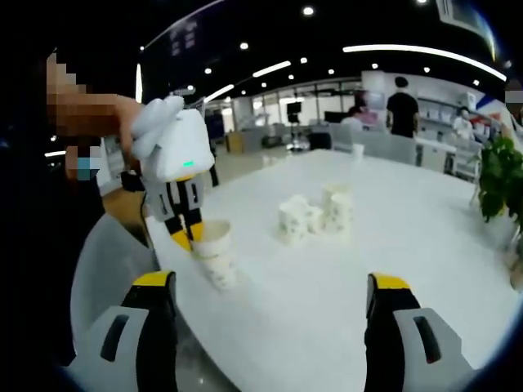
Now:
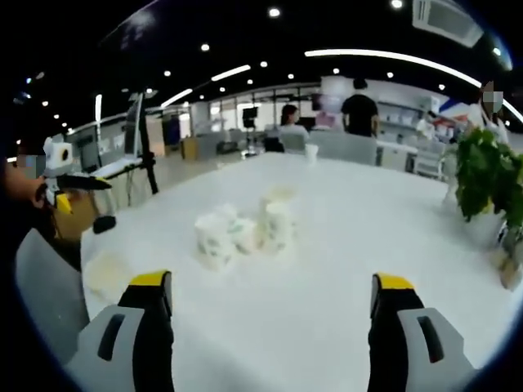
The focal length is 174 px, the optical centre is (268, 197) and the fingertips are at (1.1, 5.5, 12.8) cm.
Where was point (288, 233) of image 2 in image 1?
[346, 219]
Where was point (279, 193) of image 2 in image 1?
[335, 187]
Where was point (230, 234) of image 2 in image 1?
[304, 217]
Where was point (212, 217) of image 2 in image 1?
[291, 203]
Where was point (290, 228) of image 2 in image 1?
[347, 214]
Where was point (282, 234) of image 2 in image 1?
[341, 219]
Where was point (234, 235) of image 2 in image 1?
[306, 218]
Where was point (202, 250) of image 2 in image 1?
[283, 227]
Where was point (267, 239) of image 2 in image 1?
[329, 223]
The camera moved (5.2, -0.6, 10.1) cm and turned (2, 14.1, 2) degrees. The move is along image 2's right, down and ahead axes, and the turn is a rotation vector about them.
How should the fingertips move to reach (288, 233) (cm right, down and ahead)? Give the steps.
Same point in image 1: (346, 219)
Lens distortion: too large to triangulate
Estimated depth ~ 30.0 cm
Right of the camera ~ 3.4 cm
Down from the camera ~ 6.4 cm
From the fingertips = (right, down, depth) - fingertips = (3.4, 6.4, 30.0) - (1.1, 5.5, 12.8) = (2.3, 0.9, 17.2) cm
Would closing now pinch that exact spot? no
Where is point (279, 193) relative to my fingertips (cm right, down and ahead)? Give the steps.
Same point in image 1: (335, 187)
Lens distortion: too large to triangulate
Estimated depth ~ 36.6 cm
Right of the camera = (x - centre x) * depth / focal length = (279 - 268) * 36.6 / 174 = 2.3 cm
Down from the camera = (y - centre y) * depth / focal length = (193 - 197) * 36.6 / 174 = -0.8 cm
From the fingertips = (right, down, depth) - fingertips = (2.3, -0.8, 36.6) - (1.1, 5.5, 12.8) = (1.2, -6.3, 23.8) cm
Would closing now pinch that exact spot? no
